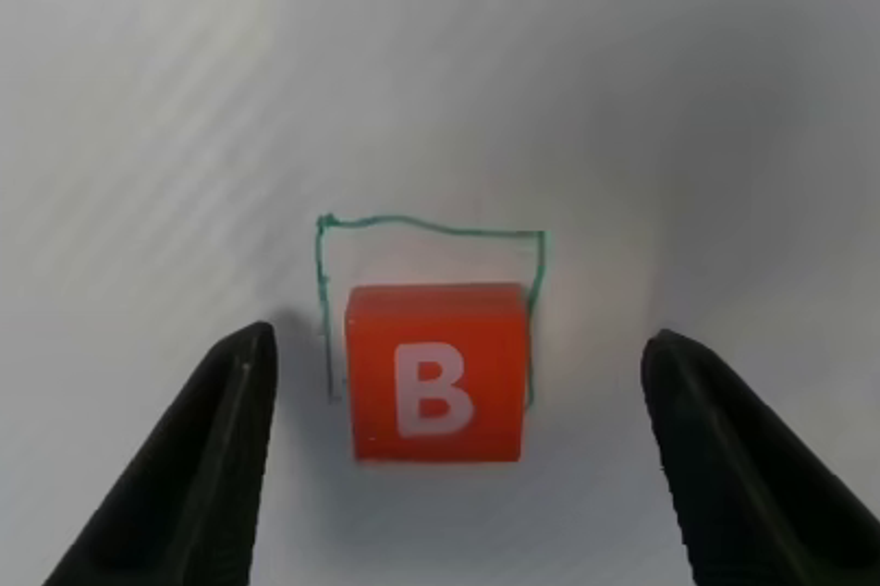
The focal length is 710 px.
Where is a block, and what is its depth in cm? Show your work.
Location: (438, 334)
Edge pixels: (349, 372), (526, 372)
Apparent size = 526 - 349 = 177 px
Physical size ≈ 3.0 cm
Distance = focal length × physical size / apparent size = 710 × 3.0 / 177 = 12.0 cm
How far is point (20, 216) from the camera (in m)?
0.123
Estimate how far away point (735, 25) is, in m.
0.108
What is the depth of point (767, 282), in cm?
12.6
